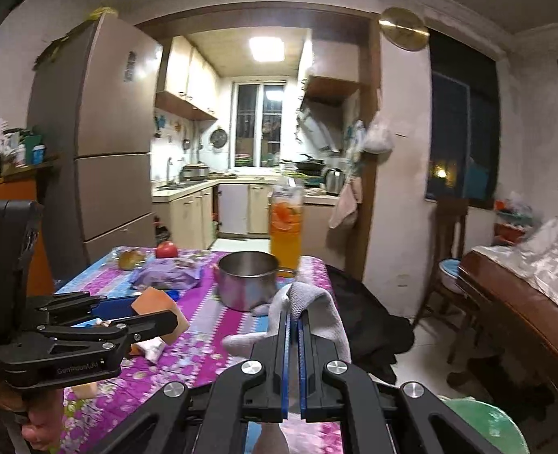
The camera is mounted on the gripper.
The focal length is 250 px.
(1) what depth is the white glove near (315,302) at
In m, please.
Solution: It's 0.127 metres away.
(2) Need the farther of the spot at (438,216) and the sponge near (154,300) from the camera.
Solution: The more distant is the spot at (438,216).
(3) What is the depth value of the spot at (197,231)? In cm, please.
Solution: 232.3 centimetres from the camera.
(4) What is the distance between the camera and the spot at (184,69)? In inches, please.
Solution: Roughly 75.0 inches from the viewpoint.
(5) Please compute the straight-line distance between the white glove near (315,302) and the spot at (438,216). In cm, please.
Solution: I get 158.2 centimetres.
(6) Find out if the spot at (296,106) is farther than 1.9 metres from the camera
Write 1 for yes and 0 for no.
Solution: 1
